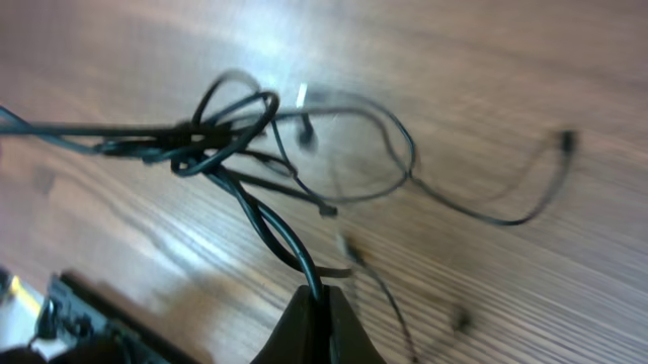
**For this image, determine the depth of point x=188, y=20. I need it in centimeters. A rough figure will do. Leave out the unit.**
37

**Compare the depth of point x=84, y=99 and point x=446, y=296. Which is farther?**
point x=84, y=99

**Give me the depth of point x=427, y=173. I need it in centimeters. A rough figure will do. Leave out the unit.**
29

